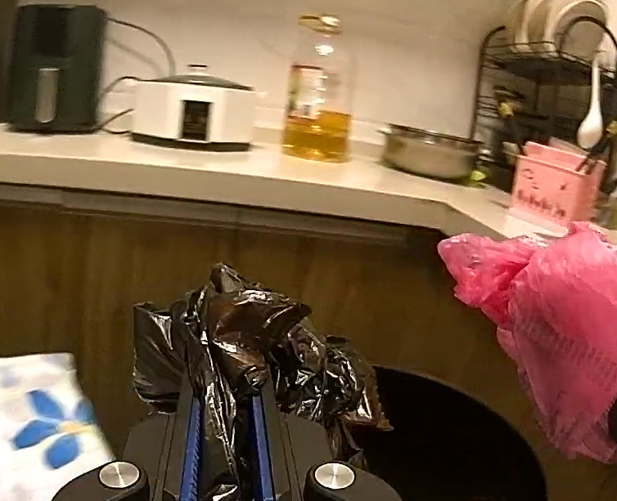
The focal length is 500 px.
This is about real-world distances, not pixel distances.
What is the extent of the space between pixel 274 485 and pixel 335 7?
1351mm

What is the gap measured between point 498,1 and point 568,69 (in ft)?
1.334

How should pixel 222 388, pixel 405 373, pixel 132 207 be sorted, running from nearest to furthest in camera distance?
pixel 222 388, pixel 405 373, pixel 132 207

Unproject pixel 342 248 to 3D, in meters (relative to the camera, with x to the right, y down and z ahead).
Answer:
(0.057, -0.003, 0.838)

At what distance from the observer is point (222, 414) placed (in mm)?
99

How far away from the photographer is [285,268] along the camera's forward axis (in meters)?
0.829

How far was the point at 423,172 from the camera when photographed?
1153mm

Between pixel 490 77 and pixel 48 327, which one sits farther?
pixel 490 77

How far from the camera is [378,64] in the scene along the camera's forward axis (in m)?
1.297

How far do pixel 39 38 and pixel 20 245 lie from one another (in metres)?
0.498

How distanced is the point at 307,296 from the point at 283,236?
11.4 cm

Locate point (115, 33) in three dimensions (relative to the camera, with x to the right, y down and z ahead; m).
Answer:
(-0.479, -0.568, 1.131)

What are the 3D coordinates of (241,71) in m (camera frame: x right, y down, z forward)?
(-0.163, -0.468, 1.232)

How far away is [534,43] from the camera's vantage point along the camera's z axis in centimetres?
105.4

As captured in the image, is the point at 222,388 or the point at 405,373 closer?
the point at 222,388

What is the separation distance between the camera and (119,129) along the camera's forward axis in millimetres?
1116

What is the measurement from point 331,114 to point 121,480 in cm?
107.9

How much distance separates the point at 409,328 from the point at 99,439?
2.136ft

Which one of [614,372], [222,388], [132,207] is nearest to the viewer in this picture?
[222,388]

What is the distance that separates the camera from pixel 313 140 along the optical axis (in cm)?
109.9

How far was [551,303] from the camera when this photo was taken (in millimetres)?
157

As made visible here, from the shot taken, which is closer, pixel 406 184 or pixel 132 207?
pixel 132 207

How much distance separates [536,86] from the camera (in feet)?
4.324
